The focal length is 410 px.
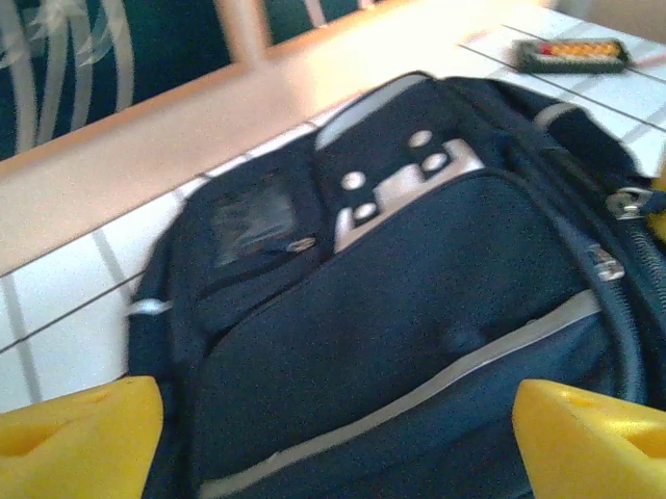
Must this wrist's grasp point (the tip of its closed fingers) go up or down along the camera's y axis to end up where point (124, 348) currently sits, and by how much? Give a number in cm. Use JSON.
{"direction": "down", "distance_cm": 5.4}

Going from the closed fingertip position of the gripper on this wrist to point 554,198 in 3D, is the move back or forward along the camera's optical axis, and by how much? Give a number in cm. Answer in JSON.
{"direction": "forward", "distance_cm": 10.9}

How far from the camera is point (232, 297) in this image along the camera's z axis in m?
0.32

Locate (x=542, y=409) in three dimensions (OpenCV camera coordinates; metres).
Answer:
(0.043, 0.032, 0.084)

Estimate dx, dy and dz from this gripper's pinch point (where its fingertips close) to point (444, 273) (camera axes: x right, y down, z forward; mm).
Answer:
(61, -22, 131)

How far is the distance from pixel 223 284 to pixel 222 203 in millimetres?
93

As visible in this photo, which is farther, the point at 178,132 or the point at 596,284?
the point at 178,132

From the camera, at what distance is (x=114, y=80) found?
396 millimetres

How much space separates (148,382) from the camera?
0.09 m

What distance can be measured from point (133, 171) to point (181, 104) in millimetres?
92

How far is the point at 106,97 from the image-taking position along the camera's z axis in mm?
400

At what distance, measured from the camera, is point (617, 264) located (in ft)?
0.54

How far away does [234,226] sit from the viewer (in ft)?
1.21

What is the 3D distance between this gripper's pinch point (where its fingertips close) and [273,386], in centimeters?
18.1

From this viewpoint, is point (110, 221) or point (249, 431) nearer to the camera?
point (249, 431)

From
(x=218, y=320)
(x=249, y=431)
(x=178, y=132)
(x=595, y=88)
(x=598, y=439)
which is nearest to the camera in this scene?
(x=598, y=439)

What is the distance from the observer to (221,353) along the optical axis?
29.1 cm

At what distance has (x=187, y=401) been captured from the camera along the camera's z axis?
0.925ft

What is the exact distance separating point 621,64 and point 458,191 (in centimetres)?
50.8

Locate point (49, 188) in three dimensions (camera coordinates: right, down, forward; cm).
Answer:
(-28.9, -6.5, 41.8)

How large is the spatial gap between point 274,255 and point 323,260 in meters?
0.04

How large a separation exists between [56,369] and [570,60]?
71.8 centimetres

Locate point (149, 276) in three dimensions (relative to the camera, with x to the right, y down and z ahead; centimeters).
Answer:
(-15.9, 2.1, 35.9)

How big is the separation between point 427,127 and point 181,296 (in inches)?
9.24

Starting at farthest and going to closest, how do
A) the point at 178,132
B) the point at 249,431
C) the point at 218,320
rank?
the point at 178,132 → the point at 218,320 → the point at 249,431

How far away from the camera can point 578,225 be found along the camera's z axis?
18.7cm
